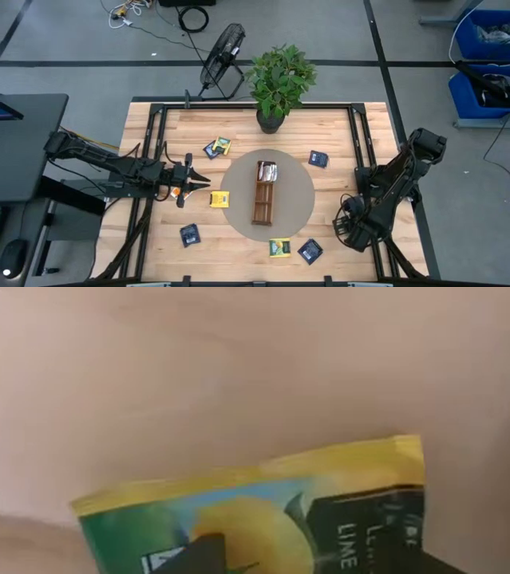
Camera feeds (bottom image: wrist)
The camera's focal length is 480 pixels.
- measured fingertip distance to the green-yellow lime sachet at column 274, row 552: 8 mm.
